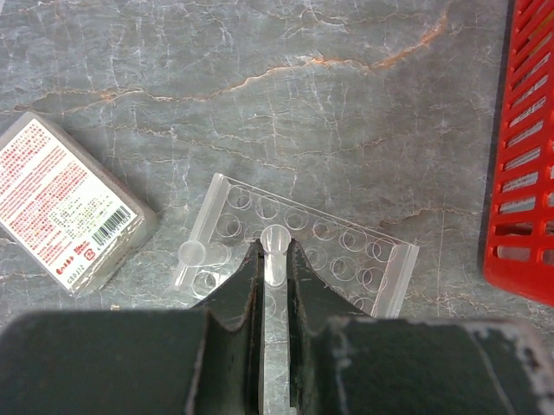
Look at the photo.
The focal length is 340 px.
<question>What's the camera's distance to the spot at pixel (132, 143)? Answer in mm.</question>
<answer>Roughly 249 millimeters</answer>
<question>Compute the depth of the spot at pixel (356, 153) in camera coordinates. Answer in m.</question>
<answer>Roughly 0.246 meters</answer>
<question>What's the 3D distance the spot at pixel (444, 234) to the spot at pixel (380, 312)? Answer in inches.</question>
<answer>Roughly 2.8 inches</answer>
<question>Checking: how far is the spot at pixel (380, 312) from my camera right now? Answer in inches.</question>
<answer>Roughly 8.9 inches</answer>
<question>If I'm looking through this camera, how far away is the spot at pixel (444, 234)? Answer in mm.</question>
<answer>Roughly 238 millimeters</answer>
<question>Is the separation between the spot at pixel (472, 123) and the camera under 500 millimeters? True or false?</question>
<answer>True</answer>
